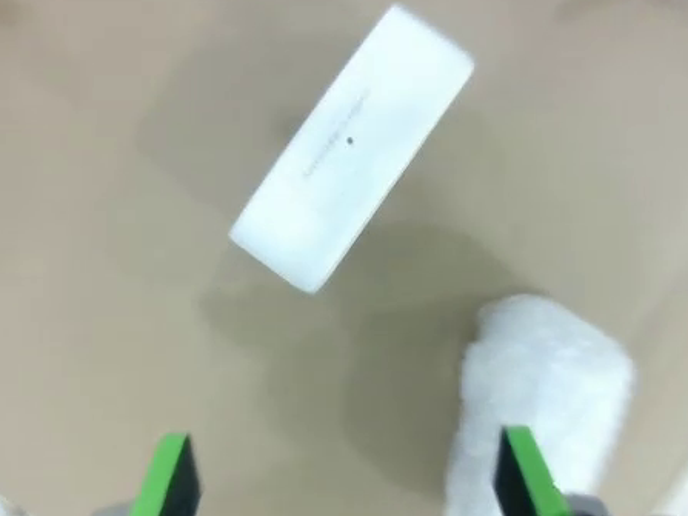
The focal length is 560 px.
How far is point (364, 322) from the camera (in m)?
0.330
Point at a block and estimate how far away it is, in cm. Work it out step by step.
Pixel: (351, 147)
Edge pixels: (268, 267), (436, 29)
Size in pixels = √((436 − 268)² + (267 − 29)²) = 291 px
Real size ≈ 13.3 cm
Distance from the camera = focal length × real size ÷ size in pixels = 560 × 13.3 ÷ 291 = 25.6 cm
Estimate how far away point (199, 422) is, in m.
0.332
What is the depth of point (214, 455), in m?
0.338
